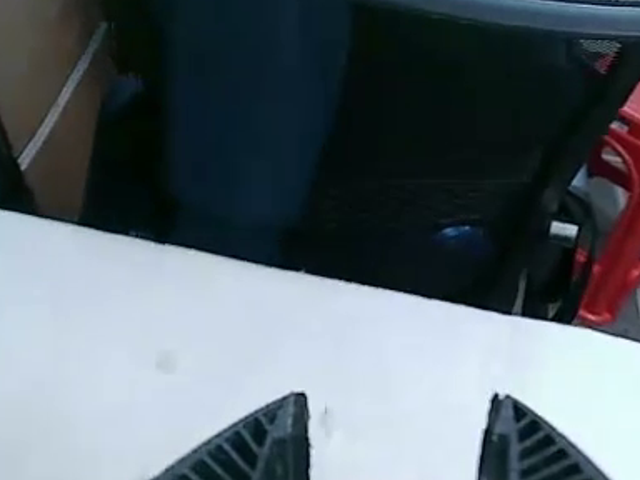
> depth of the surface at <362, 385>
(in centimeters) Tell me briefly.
From where the picture was taken, the surface at <362, 385> is about 47.1 centimeters away.
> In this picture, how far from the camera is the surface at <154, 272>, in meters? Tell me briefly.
In this image, the depth of the surface at <154, 272> is roughly 0.527 meters.
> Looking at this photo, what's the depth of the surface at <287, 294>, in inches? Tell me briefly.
Seen from the camera, the surface at <287, 294> lies at a depth of 20.4 inches.
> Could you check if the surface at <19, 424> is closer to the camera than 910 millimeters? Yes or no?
Yes.
